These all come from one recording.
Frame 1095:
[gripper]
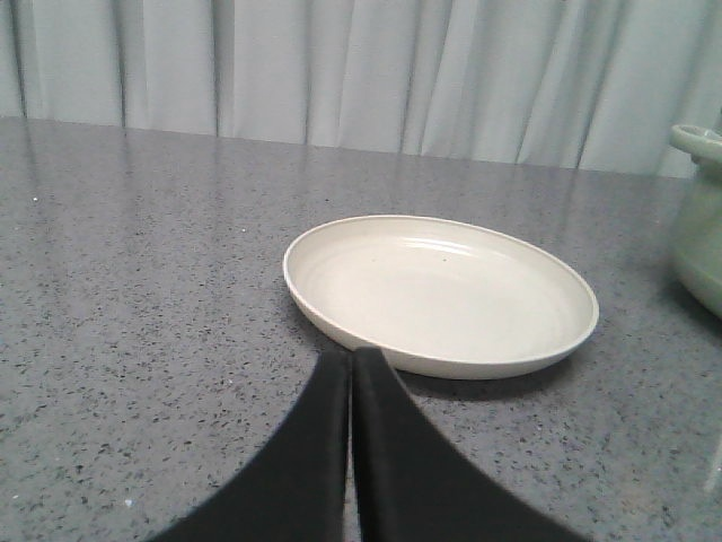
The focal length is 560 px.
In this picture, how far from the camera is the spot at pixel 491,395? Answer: 11.6 in
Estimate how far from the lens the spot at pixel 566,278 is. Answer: 14.9 in
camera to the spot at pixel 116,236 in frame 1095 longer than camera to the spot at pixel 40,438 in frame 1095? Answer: Yes
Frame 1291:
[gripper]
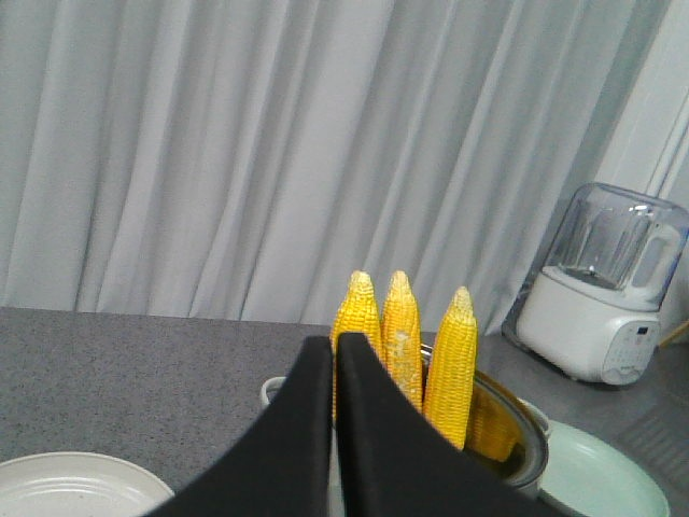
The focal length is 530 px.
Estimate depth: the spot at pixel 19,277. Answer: 28.3 in
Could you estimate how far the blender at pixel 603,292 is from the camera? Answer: 38.9 in
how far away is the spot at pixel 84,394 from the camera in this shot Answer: 23.6 in
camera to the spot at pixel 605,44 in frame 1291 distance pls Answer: 38.6 in
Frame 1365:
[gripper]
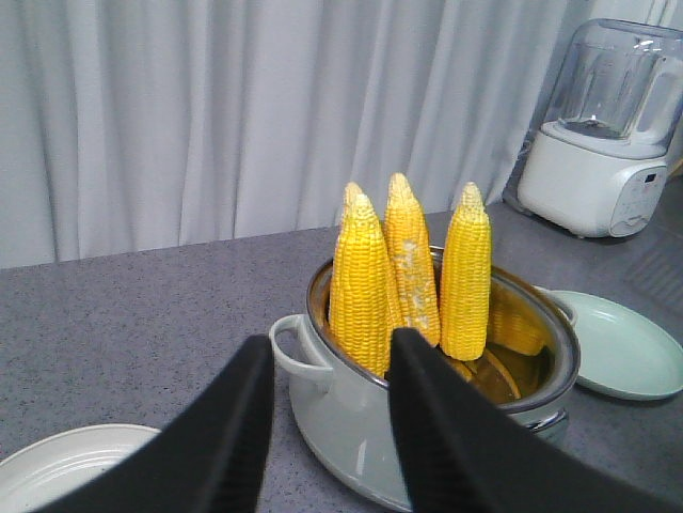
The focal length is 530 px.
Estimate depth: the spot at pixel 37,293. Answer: 25.4 in
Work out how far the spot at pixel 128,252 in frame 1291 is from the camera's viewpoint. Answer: 29.8 in
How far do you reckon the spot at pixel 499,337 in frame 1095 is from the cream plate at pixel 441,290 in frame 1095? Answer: 2.3 in
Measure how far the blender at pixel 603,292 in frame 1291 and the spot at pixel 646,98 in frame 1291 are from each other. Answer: 16.3 in
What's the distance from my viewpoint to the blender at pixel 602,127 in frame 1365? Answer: 38.4 in
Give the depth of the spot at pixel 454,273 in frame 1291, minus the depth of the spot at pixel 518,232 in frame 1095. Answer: 20.5 in
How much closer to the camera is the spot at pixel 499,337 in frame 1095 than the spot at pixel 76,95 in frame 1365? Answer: 11.1 in
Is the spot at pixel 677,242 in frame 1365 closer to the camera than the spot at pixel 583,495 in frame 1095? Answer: No
